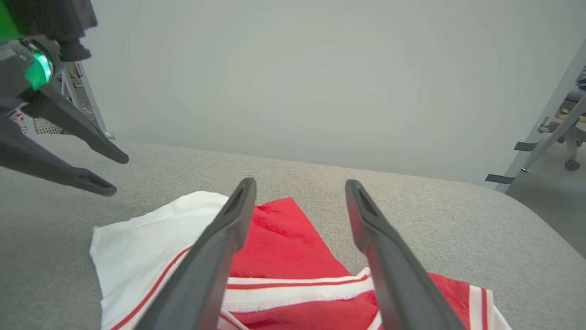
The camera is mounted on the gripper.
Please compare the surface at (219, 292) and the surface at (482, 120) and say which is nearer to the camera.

The surface at (219, 292).

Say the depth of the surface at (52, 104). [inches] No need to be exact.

Approximately 7 inches.

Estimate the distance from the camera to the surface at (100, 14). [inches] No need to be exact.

Approximately 21 inches.

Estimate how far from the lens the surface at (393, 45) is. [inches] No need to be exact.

Approximately 18 inches.

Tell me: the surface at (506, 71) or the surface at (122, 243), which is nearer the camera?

The surface at (122, 243).

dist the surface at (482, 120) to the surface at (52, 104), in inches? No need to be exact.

Approximately 27 inches.

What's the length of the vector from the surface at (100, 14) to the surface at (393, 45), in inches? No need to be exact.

Approximately 28 inches.

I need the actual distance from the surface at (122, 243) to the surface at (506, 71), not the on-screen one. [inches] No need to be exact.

Approximately 27 inches.

